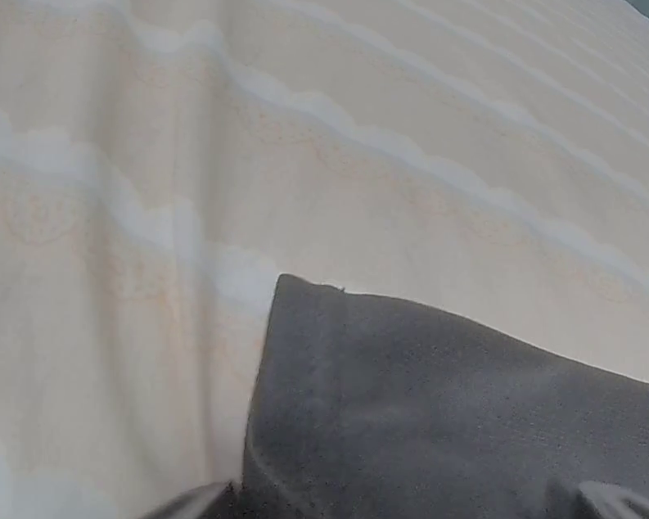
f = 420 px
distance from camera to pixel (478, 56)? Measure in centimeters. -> 23.4 centimeters
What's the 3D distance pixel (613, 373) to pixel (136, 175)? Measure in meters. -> 0.167 meters
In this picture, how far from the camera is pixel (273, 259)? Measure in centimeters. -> 11.4 centimeters
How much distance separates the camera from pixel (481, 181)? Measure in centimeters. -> 16.1 centimeters
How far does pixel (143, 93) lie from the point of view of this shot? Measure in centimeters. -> 13.2 centimeters
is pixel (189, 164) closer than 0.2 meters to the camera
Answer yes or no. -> yes
